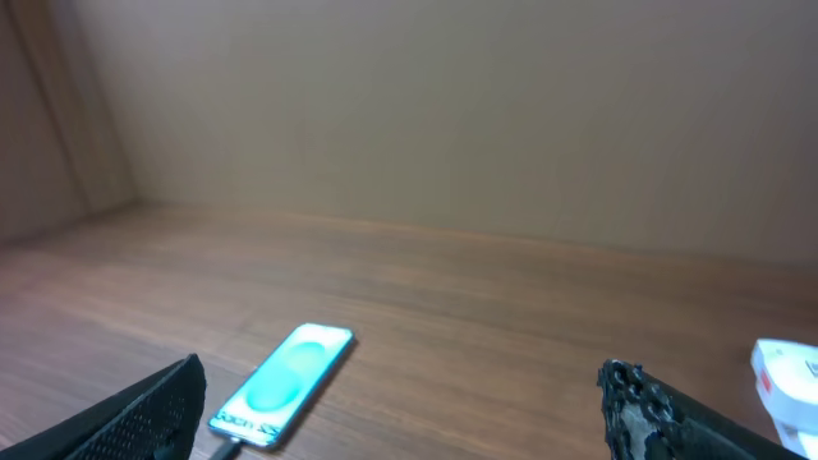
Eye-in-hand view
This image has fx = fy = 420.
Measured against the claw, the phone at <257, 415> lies left.
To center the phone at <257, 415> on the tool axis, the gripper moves 4.9 in to the left and 8.3 in down.
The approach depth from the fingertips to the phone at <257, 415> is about 6.8 in.
